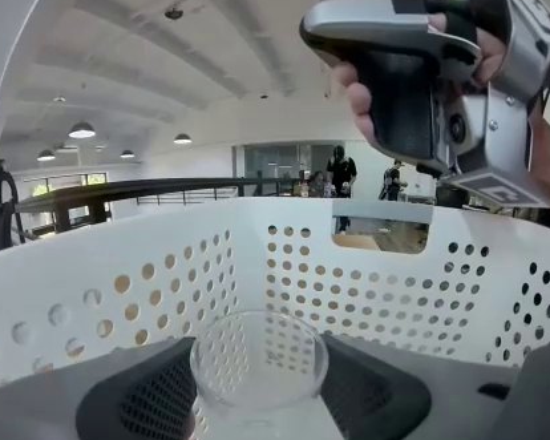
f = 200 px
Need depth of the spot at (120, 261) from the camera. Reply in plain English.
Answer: Relative to the camera, the spot at (120, 261) sits at a depth of 3.5 in.
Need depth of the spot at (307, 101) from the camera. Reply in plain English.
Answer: Relative to the camera, the spot at (307, 101) sits at a depth of 235.5 in.
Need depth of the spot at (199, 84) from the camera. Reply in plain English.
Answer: Relative to the camera, the spot at (199, 84) sits at a depth of 197.8 in.
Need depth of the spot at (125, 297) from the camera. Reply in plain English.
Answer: Relative to the camera, the spot at (125, 297) sits at a depth of 3.6 in.
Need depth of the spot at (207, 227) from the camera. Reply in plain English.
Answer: Relative to the camera, the spot at (207, 227) sits at a depth of 6.3 in.
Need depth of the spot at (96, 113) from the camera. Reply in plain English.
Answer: Relative to the camera, the spot at (96, 113) sits at a depth of 171.7 in.
